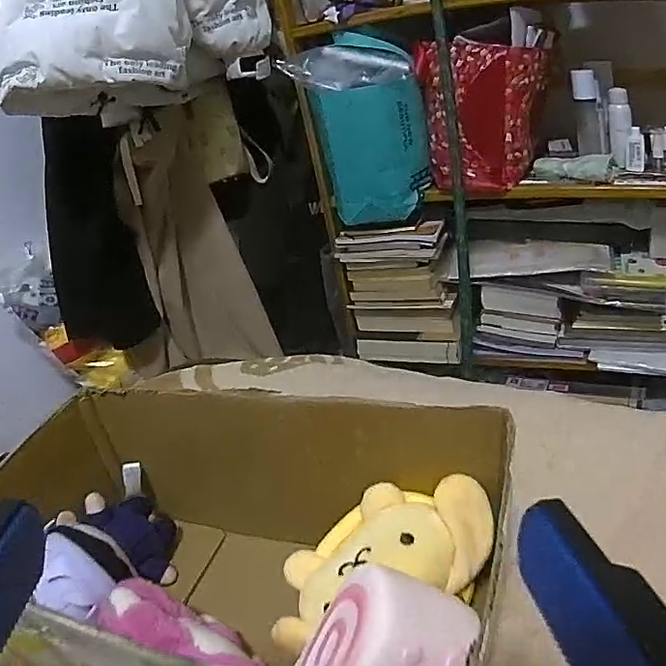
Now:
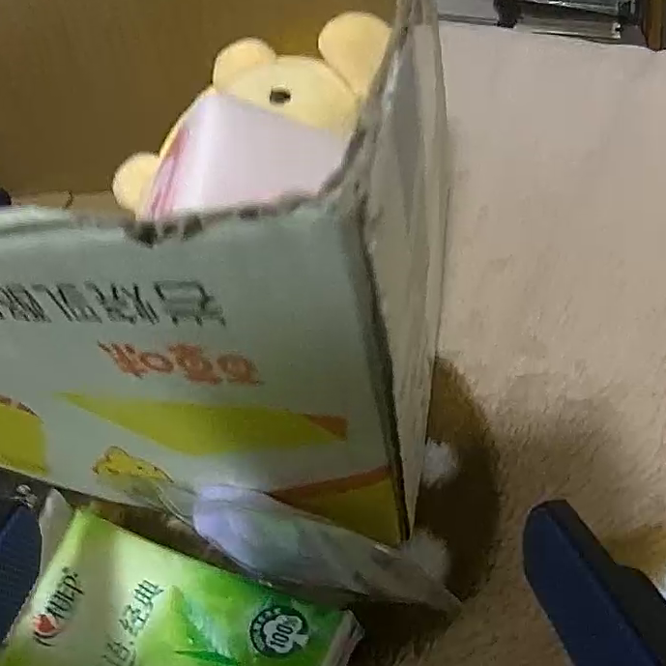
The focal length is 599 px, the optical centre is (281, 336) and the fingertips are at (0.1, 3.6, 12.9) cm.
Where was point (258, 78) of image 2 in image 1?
[393, 519]
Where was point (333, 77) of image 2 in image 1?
[441, 526]
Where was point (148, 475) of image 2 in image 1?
out of view
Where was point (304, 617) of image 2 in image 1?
out of view
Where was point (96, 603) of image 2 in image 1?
out of view
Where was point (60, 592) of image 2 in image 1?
out of view
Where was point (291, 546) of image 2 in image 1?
out of view
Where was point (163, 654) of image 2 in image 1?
out of view
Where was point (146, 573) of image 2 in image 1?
out of view
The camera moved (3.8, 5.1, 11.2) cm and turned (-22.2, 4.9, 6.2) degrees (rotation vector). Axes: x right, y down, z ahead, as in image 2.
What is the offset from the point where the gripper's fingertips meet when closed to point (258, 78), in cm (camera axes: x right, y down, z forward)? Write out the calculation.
Same point in image 1: (393, 519)
Lens distortion: too large to triangulate
Depth ≈ 16.7 cm
Right of the camera ≈ -0.7 cm
Down from the camera ≈ -7.7 cm
From the fingertips = (right, down, depth) - fingertips = (-0.7, -7.7, 16.7) - (0.1, 3.6, 12.9) = (-0.8, -11.3, 3.8) cm
If I closed now, would that point be between the fingertips? no
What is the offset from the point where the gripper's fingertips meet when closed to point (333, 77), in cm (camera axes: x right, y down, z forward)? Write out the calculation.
Same point in image 1: (441, 526)
Lens distortion: too large to triangulate
Depth ≈ 16.4 cm
Right of the camera ≈ 1.5 cm
Down from the camera ≈ -7.6 cm
From the fingertips = (right, down, depth) - fingertips = (1.5, -7.6, 16.4) - (0.1, 3.6, 12.9) = (1.4, -11.2, 3.5) cm
If I closed now, would that point be between the fingertips? no
